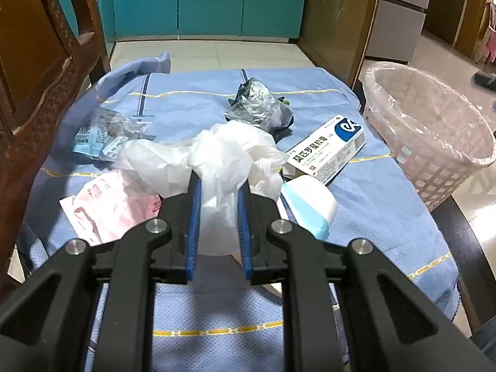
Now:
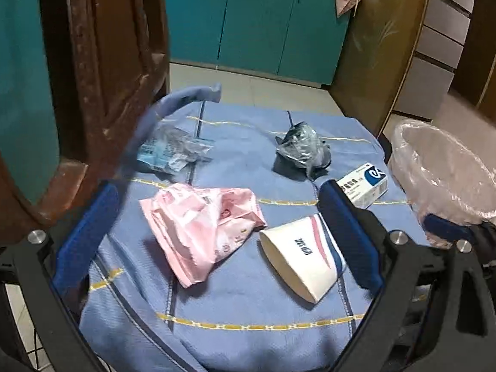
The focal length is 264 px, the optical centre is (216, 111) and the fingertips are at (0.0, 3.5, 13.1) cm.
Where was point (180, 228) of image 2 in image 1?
[103, 227]
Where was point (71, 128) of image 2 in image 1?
out of view
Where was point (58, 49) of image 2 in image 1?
out of view
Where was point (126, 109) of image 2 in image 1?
[44, 100]
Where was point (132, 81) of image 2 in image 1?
[50, 68]
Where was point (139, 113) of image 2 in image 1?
[66, 100]
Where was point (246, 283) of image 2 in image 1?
[200, 279]
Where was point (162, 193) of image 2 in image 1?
[88, 188]
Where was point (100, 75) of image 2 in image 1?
[0, 71]
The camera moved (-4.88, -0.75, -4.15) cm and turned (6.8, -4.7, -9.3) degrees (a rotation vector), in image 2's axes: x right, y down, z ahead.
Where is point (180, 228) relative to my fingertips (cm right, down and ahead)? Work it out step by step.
In image 1: (103, 227)
Lens distortion: too large to triangulate
Depth ≈ 19.7 cm
Right of the camera ≈ -2.8 cm
Down from the camera ≈ 9.5 cm
Offset = (right, down, depth) - fingertips = (-2.8, 9.5, 19.7) - (0.0, 3.5, 13.1) = (-2.8, 6.0, 6.6) cm
Is that point where the fingertips would close? no
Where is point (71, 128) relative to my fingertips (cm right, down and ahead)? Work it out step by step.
In image 1: out of view, so can't triangulate
Depth ≈ 17.8 cm
Right of the camera ≈ -10.9 cm
Down from the camera ≈ 1.3 cm
Offset = (right, down, depth) - fingertips = (-10.9, 1.3, 17.8) - (0.0, 3.5, 13.1) = (-10.9, -2.2, 4.7) cm
Is that point where the fingertips would close? no
